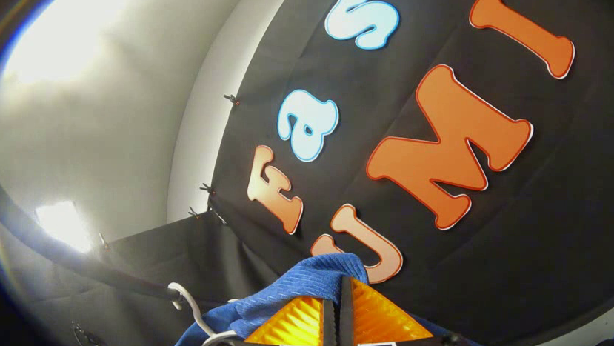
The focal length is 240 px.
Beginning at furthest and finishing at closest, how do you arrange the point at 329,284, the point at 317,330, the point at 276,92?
the point at 276,92 > the point at 329,284 > the point at 317,330

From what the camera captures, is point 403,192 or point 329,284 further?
point 403,192

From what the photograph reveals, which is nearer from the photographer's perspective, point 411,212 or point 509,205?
point 509,205

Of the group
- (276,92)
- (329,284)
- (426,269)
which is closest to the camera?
(329,284)

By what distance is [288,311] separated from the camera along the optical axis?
0.10m

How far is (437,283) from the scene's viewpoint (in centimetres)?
56.5

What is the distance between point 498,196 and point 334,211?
1.621ft

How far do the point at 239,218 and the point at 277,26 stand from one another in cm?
100.3

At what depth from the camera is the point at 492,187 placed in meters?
0.45

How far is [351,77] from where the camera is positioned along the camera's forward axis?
0.64m

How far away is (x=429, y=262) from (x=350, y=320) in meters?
0.63

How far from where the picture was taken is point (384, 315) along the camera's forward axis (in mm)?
86

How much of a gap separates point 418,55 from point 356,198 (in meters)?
0.50

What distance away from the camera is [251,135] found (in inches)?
37.83

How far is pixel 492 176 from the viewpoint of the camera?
1.476ft

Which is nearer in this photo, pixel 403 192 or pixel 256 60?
pixel 403 192

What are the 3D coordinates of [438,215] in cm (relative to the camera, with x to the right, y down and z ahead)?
(34.1, 12.8, 54.4)

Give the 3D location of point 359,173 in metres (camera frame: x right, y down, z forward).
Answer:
(0.151, 0.000, 0.673)

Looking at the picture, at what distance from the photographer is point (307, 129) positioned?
769 millimetres

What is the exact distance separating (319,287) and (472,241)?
60.0cm

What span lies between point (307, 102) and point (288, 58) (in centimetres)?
23.5

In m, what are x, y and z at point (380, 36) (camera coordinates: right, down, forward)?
(0.198, -0.447, 0.554)

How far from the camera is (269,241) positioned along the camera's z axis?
3.248ft
